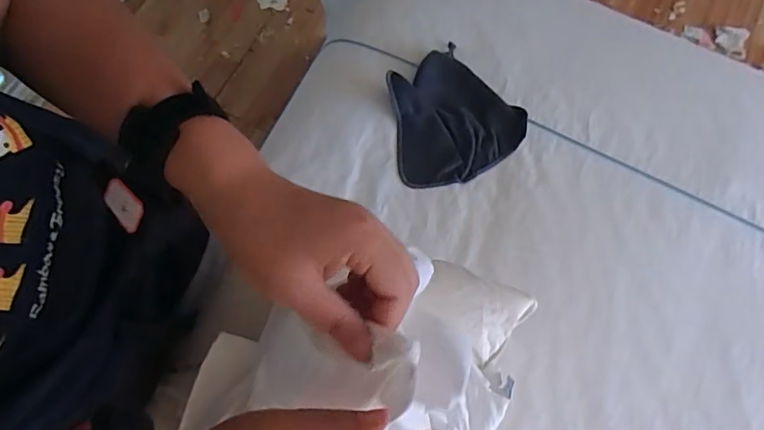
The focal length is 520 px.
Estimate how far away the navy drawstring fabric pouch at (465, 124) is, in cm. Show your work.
Edge pixels: (449, 42), (449, 185)
Actual size ≈ 24.5 cm
Size in the image = 185 − 42 = 143 px
Depth = focal length × actual size ÷ size in the image = 520 × 24.5 ÷ 143 = 89.1 cm
